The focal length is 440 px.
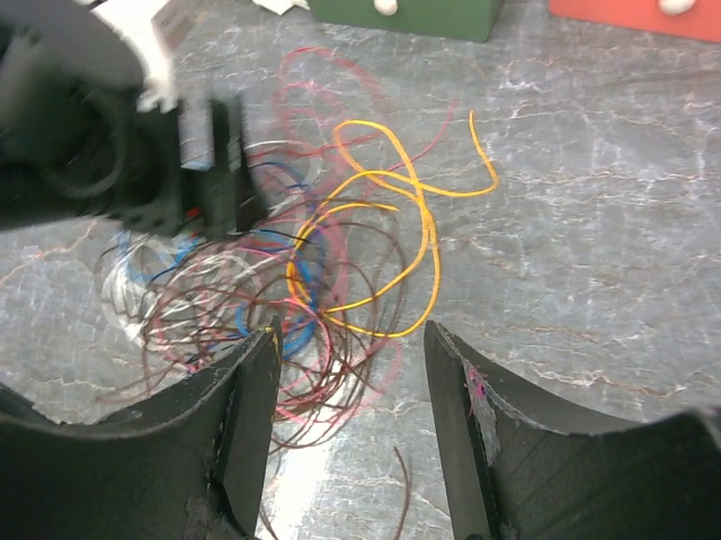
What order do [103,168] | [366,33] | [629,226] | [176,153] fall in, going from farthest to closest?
[366,33] → [629,226] → [176,153] → [103,168]

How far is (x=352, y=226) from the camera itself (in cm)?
36.5

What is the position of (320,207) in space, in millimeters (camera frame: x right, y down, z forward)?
(-33, -54, 378)

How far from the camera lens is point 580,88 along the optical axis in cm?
35.5

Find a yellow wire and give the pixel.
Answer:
(428,241)

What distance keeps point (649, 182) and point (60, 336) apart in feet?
1.683

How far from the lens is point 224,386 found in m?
0.091

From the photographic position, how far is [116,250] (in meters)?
0.422

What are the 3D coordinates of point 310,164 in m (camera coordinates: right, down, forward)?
(-0.043, -0.096, 0.396)

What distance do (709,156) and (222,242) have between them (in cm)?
38.5

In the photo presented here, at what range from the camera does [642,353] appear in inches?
11.14

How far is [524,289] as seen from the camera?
0.315m

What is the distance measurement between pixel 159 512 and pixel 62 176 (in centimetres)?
21.6

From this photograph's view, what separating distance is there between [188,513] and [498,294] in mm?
282

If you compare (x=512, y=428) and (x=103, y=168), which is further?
(x=103, y=168)

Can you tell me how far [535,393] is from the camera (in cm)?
8.6

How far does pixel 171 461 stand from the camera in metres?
0.061

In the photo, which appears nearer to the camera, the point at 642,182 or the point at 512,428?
the point at 512,428
